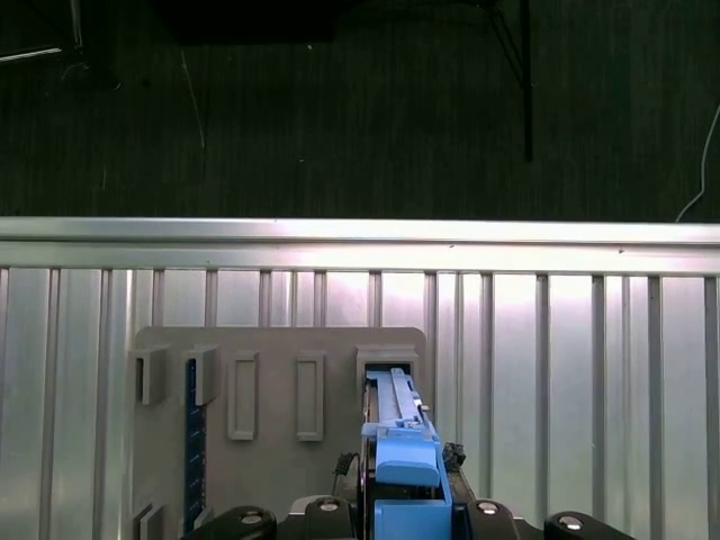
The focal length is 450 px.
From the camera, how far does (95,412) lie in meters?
0.316

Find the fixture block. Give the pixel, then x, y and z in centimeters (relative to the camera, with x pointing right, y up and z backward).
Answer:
(276, 388), at (-5.7, -7.7, -30.2)

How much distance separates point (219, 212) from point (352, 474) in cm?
106.0

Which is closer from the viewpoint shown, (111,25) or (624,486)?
(624,486)

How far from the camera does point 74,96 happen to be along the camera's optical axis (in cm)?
112.9

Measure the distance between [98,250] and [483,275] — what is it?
27.6 cm

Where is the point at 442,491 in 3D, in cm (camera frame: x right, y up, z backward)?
(2.3, -5.9, -12.0)

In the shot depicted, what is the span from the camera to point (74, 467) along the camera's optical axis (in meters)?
0.315

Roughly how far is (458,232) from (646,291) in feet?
0.461

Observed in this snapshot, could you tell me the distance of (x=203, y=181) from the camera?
3.658ft

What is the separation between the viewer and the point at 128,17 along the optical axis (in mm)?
1131

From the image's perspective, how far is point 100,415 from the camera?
31.5 centimetres

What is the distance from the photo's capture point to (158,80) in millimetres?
1126

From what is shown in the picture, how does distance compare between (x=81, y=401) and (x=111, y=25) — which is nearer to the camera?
(x=81, y=401)

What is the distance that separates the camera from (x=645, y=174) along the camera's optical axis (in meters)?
1.082

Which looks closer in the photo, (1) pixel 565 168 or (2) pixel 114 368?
(2) pixel 114 368

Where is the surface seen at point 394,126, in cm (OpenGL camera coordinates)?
(8.6, 36.5, -109.6)

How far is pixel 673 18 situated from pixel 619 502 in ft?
4.155
